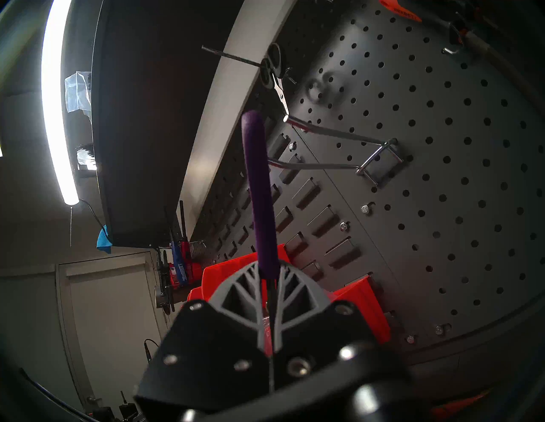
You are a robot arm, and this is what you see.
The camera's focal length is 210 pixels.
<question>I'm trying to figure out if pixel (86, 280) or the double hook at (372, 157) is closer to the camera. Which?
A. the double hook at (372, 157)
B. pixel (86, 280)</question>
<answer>A.</answer>
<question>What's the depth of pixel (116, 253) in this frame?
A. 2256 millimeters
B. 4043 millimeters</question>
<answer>A.</answer>
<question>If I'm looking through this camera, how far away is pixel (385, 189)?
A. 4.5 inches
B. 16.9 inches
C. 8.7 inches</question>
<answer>C.</answer>
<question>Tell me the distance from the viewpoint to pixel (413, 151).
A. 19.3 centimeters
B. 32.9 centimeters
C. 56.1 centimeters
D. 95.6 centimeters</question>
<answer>A.</answer>
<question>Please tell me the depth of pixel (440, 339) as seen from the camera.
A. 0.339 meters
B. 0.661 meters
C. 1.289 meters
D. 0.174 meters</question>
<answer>D.</answer>
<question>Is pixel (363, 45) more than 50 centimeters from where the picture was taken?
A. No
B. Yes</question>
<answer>A.</answer>
